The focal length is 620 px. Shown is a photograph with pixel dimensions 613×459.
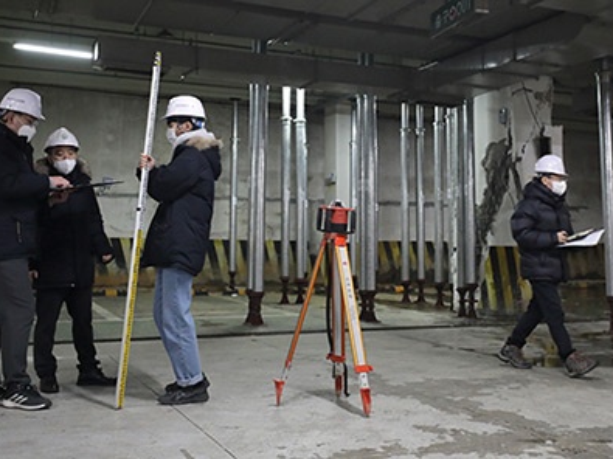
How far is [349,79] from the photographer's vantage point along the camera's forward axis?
731 centimetres

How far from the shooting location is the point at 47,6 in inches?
254

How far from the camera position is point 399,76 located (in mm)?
7507

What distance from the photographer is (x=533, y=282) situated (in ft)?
14.6

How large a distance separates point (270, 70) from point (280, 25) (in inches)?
19.4

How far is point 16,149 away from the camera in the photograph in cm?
347

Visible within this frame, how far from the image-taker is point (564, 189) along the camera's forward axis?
4481 millimetres

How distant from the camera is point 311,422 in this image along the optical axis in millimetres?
3068

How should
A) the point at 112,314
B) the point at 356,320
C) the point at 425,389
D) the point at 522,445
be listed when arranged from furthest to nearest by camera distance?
1. the point at 112,314
2. the point at 425,389
3. the point at 356,320
4. the point at 522,445

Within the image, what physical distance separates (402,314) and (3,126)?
19.3ft

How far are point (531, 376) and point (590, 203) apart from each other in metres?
13.1

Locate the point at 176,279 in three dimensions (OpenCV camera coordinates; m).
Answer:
(-0.70, 0.27, 3.41)

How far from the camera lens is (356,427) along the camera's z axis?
9.77 ft

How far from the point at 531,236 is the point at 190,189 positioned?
2.43 metres

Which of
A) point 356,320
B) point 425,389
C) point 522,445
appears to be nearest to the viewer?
point 522,445

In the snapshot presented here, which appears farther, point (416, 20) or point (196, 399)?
point (416, 20)

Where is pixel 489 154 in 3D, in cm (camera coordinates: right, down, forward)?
(246, -101, 829)

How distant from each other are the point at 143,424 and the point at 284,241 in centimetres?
717

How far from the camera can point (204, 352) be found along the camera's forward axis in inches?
206

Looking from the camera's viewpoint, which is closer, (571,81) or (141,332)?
(141,332)

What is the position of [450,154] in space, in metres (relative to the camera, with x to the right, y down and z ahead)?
(2.13, -1.11, 9.14)

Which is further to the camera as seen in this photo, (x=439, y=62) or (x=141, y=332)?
(x=439, y=62)

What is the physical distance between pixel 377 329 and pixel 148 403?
11.9 ft
